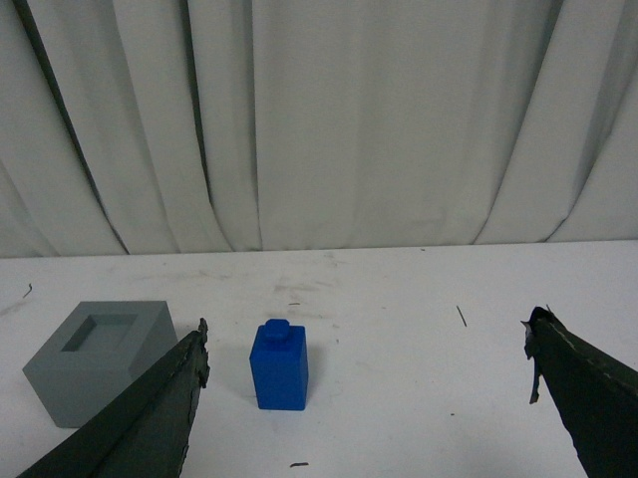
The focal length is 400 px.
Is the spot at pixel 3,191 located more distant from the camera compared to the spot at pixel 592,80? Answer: Yes.
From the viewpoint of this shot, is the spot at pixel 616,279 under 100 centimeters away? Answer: Yes.
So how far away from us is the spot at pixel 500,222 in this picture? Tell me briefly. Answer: Maybe 60.0 centimeters.
